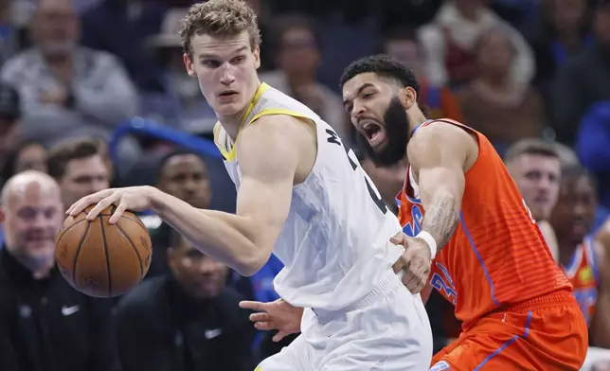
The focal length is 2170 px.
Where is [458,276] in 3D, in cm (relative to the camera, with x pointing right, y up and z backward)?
(68, -40, -960)

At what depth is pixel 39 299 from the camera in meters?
13.7

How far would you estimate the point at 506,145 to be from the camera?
20.1 metres

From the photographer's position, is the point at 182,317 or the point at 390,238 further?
the point at 182,317

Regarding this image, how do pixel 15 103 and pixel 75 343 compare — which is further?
pixel 15 103

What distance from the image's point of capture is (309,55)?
20016 millimetres

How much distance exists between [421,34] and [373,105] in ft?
39.6

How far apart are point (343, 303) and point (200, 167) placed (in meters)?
6.58

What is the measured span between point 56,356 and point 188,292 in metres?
0.92

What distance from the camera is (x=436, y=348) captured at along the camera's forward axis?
562 inches

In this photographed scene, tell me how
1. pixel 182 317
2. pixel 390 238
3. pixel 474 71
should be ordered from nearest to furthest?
pixel 390 238, pixel 182 317, pixel 474 71

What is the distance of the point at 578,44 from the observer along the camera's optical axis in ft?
74.8

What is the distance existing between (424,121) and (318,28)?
41.2 feet

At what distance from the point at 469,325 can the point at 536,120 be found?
11.3 metres

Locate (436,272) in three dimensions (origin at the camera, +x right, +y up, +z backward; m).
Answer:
(0.61, -0.40, -10.02)

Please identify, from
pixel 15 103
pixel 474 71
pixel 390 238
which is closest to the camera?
pixel 390 238

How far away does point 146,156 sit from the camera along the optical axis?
17422mm

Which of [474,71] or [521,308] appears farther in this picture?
[474,71]

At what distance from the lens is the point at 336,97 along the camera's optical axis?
20.7 meters

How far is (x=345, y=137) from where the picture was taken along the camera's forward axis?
1952cm

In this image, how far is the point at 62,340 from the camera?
45.0 ft

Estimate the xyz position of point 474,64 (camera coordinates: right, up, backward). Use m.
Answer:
(1.68, 1.20, -21.59)

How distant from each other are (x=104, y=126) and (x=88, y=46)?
6.52 ft
